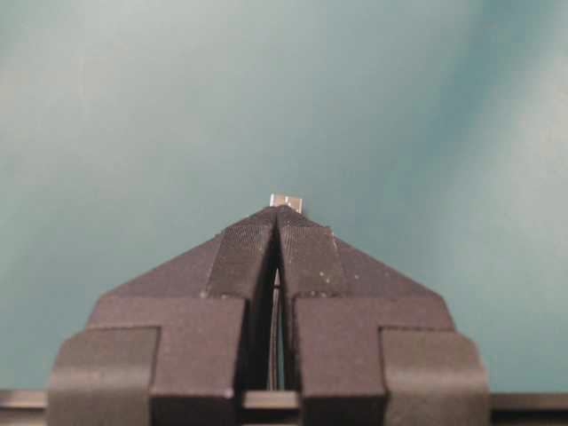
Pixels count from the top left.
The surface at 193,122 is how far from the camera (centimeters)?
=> around 21.0 centimeters
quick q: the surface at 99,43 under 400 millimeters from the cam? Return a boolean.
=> true
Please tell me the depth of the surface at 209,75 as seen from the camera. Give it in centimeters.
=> around 22.0 centimeters
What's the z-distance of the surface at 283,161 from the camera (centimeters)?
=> around 20.9 centimeters
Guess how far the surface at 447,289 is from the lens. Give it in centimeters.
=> around 19.9 centimeters
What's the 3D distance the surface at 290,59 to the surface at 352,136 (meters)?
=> around 0.041 meters
